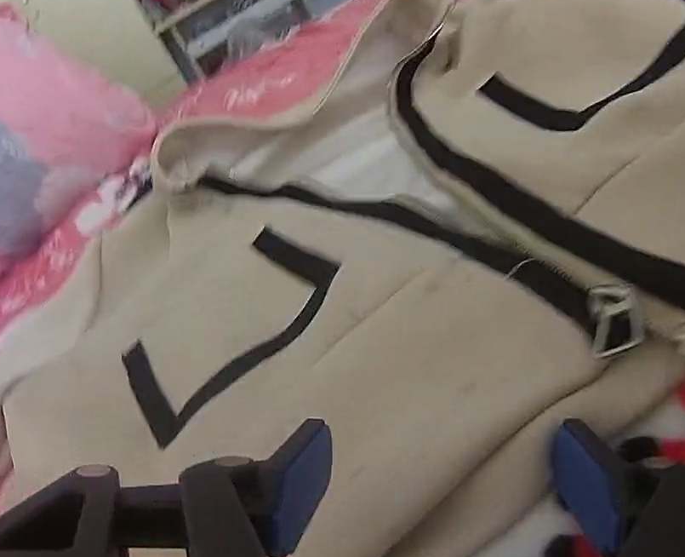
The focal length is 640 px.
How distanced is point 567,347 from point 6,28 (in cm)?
98.6

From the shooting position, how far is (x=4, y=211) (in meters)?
0.798

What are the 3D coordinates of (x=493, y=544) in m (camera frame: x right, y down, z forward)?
(0.037, 0.068, 0.149)

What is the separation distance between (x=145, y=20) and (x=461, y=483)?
2247 millimetres

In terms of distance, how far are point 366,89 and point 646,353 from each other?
1.175 ft

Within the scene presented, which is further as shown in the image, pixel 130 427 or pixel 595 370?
pixel 130 427

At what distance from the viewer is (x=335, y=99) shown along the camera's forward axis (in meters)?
0.479

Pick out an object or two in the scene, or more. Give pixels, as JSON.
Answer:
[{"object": "beige zip-up jacket", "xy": [436, 248]}, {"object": "pink patterned bed", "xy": [282, 59]}]

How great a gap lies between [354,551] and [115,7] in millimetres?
2262

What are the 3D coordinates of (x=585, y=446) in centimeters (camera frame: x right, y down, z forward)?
(4.7, 3.3, 11.6)

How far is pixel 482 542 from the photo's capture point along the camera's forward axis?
15.0 centimetres

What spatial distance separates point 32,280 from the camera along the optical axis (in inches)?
28.30

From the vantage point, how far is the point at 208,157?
49.7 centimetres

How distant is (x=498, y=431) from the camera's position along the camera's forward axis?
0.535 feet

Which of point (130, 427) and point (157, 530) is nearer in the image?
point (157, 530)

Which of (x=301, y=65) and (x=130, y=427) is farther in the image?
(x=301, y=65)

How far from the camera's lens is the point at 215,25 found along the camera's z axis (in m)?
2.145

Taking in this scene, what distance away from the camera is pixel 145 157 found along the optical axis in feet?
3.105
